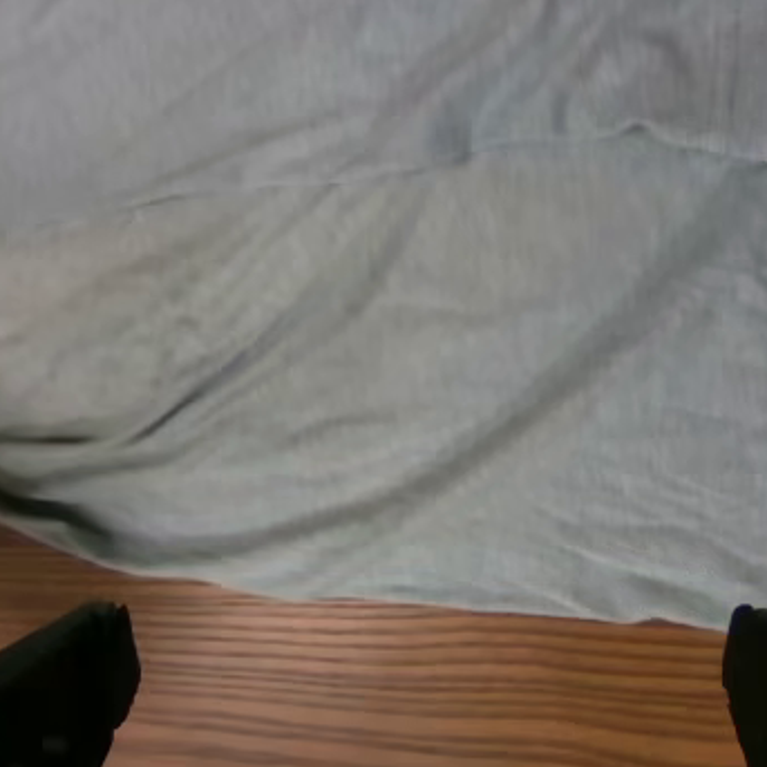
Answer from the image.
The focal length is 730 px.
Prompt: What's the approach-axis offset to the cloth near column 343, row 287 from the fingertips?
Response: About 0.199 metres along the axis.

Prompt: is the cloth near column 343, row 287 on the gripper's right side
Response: no

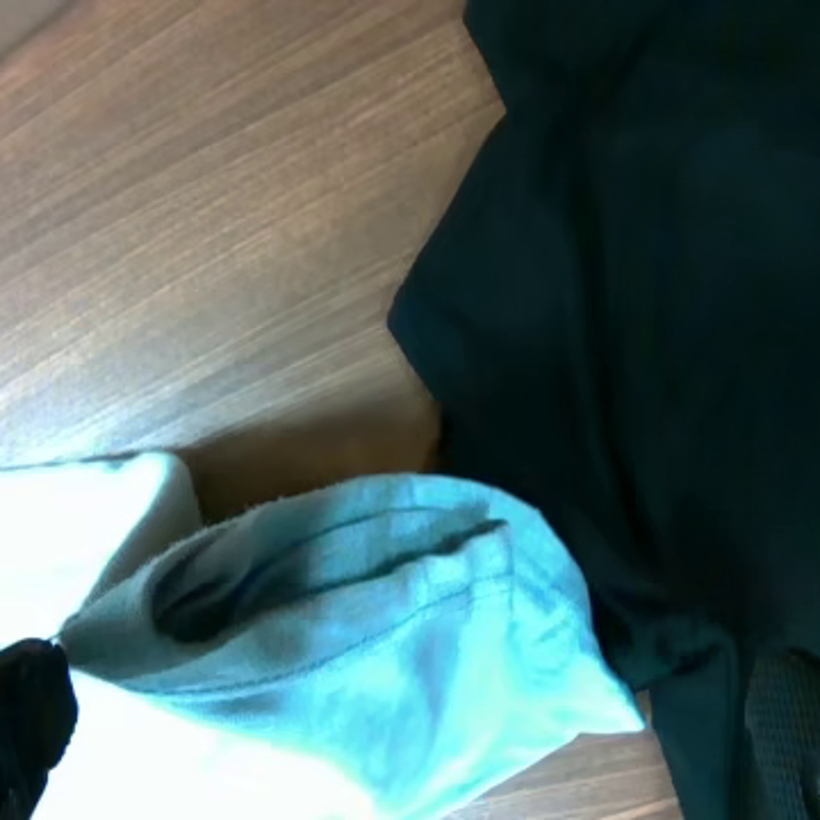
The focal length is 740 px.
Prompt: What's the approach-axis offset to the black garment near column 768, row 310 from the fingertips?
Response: About 0.240 metres along the axis.

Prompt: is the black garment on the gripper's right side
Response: yes

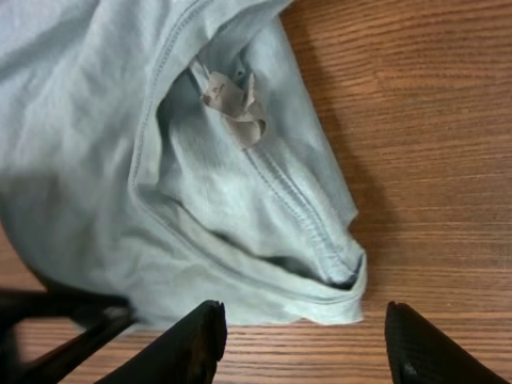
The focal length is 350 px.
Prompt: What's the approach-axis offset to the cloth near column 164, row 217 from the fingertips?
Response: About 0.116 metres along the axis.

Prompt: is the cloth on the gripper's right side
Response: no

